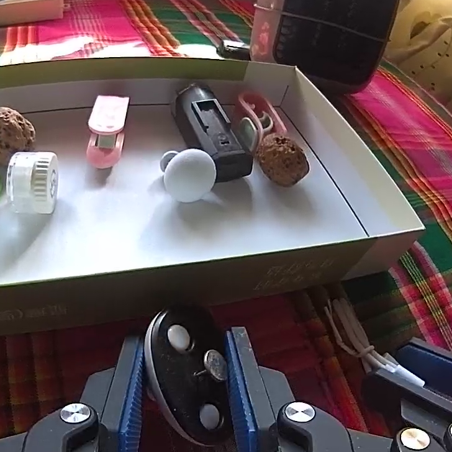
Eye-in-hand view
1. Suppose the white ribbed cap located at x=30, y=180 is to be moved into the white ball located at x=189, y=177's column of the photo. Is the needed shift toward the left?
no
2. After rotating the picture a whole turn, is the pink clip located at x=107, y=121 on the right or left of the white ribbed cap located at x=30, y=180?
right
3. From the camera's view, which way should the white ball not be slid if it is meant to get closer to the pink clip sideways: left or right?
right
